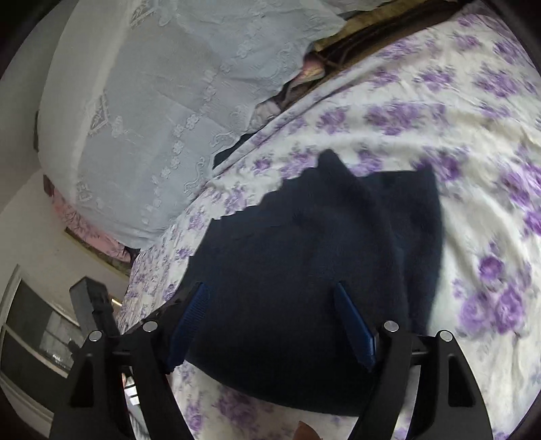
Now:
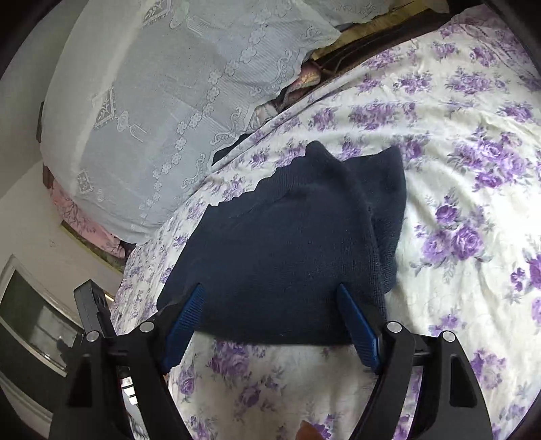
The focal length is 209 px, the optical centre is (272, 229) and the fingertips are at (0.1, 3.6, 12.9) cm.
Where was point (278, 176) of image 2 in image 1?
[285, 191]
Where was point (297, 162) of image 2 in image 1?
[307, 176]
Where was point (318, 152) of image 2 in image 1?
[331, 165]
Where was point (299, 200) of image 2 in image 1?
[311, 226]
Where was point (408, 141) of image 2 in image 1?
[442, 156]
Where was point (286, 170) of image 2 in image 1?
[295, 185]
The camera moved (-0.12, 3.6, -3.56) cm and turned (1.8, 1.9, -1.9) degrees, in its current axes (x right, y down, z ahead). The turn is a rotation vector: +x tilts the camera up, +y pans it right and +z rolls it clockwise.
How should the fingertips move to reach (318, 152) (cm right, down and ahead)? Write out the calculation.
Match in image 1: (331, 165)
Lens distortion: too large to triangulate
Estimated depth ≈ 22.4 cm
Right of the camera ≈ 5.3 cm
Down from the camera ≈ -8.9 cm
Offset = (right, down, depth) - fingertips = (5.3, -8.9, 22.4) - (0.1, 3.6, 12.9) = (5.2, -12.5, 9.5) cm
Would the fingertips close on that exact spot? no
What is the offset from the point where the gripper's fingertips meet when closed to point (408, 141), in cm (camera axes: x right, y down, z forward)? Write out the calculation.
Match in image 1: (442, 156)
Lens distortion: too large to triangulate
Estimated depth ≈ 15.4 cm
Right of the camera ≈ 13.0 cm
Down from the camera ≈ -8.4 cm
Offset = (right, down, depth) - fingertips = (13.0, -8.4, 15.4) - (0.1, 3.6, 12.9) = (12.9, -12.0, 2.5) cm
Would the fingertips close on that exact spot? no
